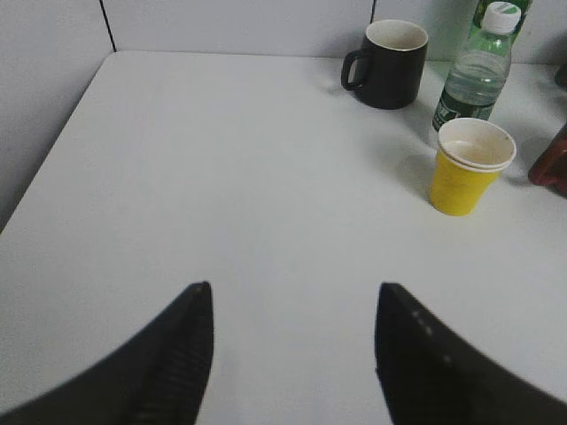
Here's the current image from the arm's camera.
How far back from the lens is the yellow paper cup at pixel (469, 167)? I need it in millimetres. 408mm
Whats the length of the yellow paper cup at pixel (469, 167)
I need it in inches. 3.9in
